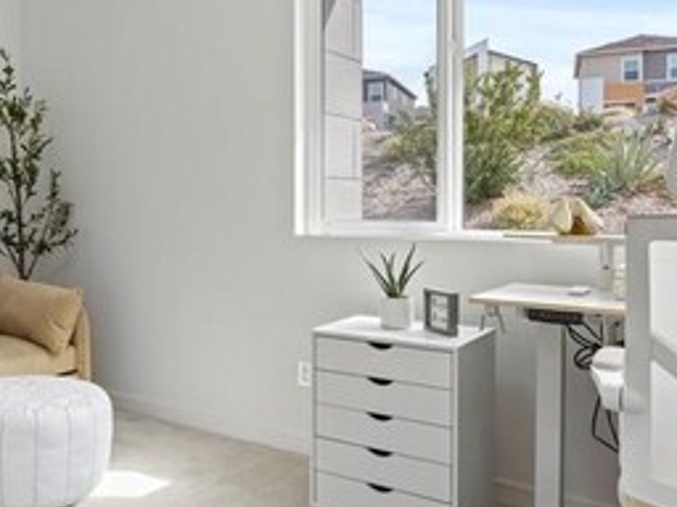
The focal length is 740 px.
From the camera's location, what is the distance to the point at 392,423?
2573 mm

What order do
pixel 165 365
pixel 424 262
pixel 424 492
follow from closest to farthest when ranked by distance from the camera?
1. pixel 424 492
2. pixel 424 262
3. pixel 165 365

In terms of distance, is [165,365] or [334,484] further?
[165,365]

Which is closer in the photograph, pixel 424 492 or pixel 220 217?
pixel 424 492

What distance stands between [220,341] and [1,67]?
2.10m

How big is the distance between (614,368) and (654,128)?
1.24 meters

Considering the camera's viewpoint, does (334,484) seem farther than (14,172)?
No

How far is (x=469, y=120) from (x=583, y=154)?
1.40 feet

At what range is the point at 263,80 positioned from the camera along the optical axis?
332 cm

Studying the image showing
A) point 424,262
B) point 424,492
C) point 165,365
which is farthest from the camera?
point 165,365

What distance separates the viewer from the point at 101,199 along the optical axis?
3.84 metres

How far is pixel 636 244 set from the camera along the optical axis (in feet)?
5.72

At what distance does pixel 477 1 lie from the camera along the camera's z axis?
3.04m

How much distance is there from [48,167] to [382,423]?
2516mm

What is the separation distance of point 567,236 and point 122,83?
2.30 m

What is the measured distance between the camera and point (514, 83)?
9.90 ft

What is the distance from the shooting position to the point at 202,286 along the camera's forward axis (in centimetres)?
356

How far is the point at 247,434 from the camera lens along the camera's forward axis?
345 cm

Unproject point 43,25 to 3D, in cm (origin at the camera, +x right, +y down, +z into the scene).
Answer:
(-171, -133, 398)

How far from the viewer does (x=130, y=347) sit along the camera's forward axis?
12.4 ft

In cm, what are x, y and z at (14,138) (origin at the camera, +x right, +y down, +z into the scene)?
(-182, -65, 386)

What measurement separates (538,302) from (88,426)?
5.10 ft

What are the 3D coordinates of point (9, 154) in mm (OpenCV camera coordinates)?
(-1915, -575, 3993)
